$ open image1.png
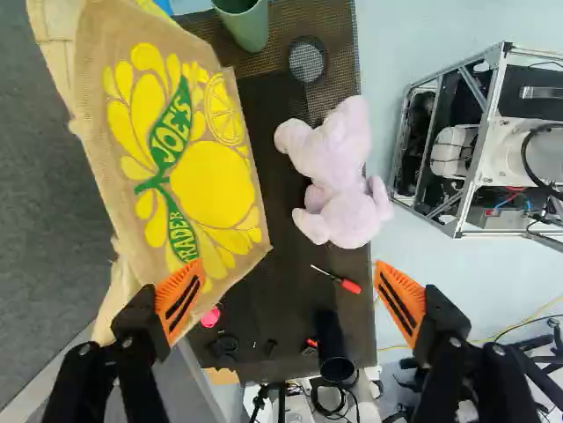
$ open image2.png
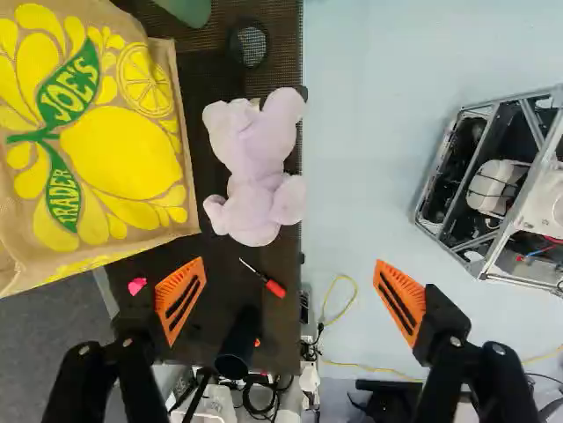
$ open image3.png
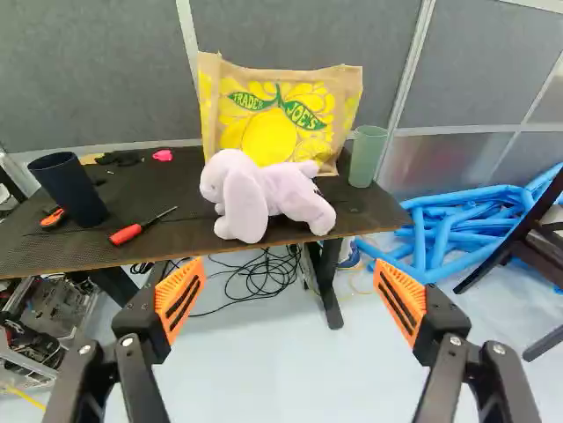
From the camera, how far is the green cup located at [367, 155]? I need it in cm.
60.0 centimetres
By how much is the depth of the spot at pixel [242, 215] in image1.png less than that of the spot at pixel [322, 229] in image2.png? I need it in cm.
75.0 centimetres
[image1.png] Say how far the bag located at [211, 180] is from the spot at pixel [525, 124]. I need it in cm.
83.1 centimetres
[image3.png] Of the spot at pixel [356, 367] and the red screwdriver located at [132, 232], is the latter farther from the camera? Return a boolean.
False
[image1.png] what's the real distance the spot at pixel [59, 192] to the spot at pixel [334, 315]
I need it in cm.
74.3 centimetres
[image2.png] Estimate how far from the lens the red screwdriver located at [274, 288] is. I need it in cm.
60.0 centimetres
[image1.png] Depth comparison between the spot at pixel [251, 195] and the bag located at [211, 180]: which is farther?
The spot at pixel [251, 195]
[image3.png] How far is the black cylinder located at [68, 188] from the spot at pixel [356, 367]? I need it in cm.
109.0 centimetres
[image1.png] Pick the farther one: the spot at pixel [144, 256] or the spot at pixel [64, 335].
The spot at pixel [64, 335]
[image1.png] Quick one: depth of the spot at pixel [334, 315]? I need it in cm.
66.5 centimetres
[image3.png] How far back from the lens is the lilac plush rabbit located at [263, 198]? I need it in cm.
43.4 centimetres
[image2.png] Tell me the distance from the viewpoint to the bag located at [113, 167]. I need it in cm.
39.5 centimetres
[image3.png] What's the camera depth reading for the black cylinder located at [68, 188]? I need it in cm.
45.8 centimetres
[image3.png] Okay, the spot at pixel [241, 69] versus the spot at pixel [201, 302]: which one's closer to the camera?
The spot at pixel [241, 69]
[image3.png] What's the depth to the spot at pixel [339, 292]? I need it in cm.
110.2 centimetres
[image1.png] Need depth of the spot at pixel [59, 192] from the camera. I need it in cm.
41.1 centimetres
